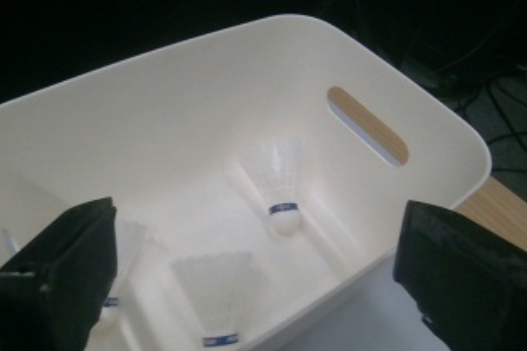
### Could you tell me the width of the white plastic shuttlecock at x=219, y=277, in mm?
Best guess: 55 mm.

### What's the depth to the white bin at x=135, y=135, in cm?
The camera is 28 cm from the white bin at x=135, y=135.

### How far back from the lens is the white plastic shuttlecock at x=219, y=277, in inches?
Its depth is about 12 in.

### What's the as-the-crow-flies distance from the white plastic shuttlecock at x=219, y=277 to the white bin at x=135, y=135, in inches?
It comes to 5 in.

